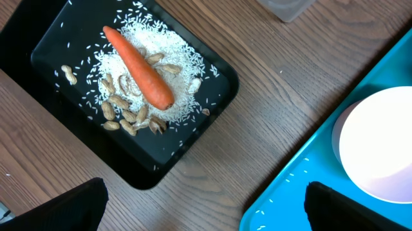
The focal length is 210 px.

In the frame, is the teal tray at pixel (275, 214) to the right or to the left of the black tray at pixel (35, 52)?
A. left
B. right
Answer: B.
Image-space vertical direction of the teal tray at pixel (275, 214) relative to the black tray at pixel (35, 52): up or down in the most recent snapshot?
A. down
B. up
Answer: A.
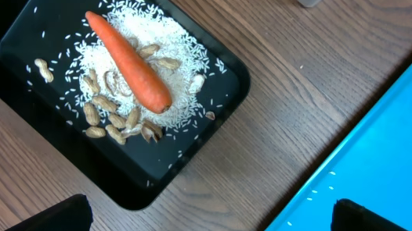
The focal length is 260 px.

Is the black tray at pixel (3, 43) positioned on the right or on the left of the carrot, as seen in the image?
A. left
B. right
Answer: A.
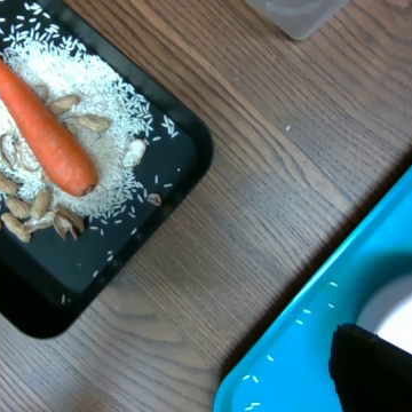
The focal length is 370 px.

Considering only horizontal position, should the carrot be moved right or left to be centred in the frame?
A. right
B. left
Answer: A.
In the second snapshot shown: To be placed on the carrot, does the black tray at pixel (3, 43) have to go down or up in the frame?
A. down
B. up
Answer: A.
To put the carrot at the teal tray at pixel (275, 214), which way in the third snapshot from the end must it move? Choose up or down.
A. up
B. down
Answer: B.
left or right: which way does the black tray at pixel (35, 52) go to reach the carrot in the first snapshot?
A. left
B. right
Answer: B.
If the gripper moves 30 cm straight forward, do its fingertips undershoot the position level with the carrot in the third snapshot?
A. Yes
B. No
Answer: B.
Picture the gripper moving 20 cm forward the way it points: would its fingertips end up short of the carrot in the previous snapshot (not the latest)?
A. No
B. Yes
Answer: A.
